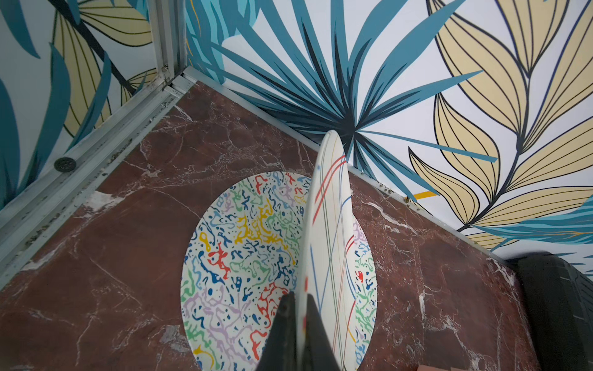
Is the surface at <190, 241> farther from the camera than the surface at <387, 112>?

no

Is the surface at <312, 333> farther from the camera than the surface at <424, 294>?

no

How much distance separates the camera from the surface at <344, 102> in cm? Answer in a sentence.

The surface at <344, 102> has a depth from the camera of 32.7 cm.

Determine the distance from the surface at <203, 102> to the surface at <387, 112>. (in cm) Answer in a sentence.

The direct distance between the surface at <203, 102> and the surface at <387, 112> works out to 28.2 cm.

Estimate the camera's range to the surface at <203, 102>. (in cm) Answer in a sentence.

The camera sees the surface at <203, 102> at a depth of 31.7 cm.

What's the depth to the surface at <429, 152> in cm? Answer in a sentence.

The surface at <429, 152> lies at roughly 35.2 cm from the camera.

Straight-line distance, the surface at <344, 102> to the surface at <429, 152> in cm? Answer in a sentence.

A straight line from the surface at <344, 102> to the surface at <429, 152> would be 16.7 cm long.

